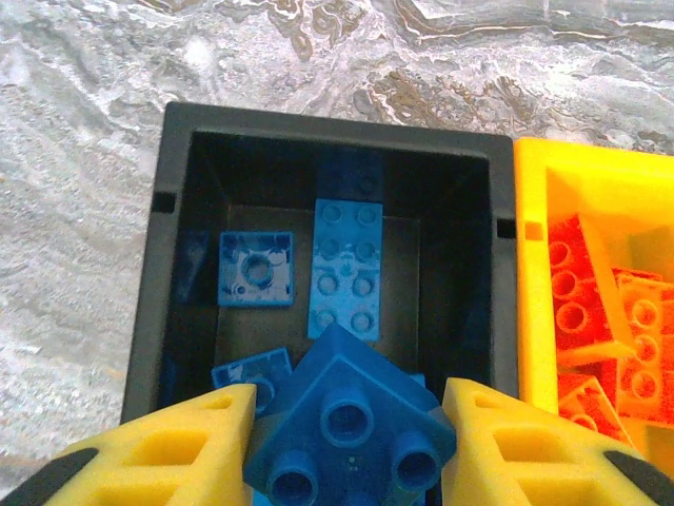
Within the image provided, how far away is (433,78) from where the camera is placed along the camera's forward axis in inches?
9.33

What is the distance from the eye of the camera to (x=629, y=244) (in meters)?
0.225

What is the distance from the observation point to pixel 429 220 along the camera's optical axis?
0.667 ft

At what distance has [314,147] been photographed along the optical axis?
0.141 metres

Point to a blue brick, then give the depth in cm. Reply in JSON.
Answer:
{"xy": [342, 422], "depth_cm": 7.8}

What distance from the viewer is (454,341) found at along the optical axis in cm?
16.2

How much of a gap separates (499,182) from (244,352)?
13.3 centimetres

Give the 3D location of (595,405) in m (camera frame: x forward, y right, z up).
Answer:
(0.164, 0.102, -0.061)

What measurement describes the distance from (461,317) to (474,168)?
2.20 inches

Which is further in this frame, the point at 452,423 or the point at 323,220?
the point at 323,220

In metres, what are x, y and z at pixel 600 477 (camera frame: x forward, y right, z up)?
(0.056, 0.035, -0.030)

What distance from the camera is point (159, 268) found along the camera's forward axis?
0.406 feet

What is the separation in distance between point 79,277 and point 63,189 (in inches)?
1.79

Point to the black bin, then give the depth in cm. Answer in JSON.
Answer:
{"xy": [158, 264], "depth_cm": 12.4}

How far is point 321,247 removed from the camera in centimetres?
18.8

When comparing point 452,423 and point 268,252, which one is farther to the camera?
point 268,252

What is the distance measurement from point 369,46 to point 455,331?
16.9 cm

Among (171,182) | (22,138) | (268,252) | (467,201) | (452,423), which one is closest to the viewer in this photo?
(452,423)

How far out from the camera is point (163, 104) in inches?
8.48
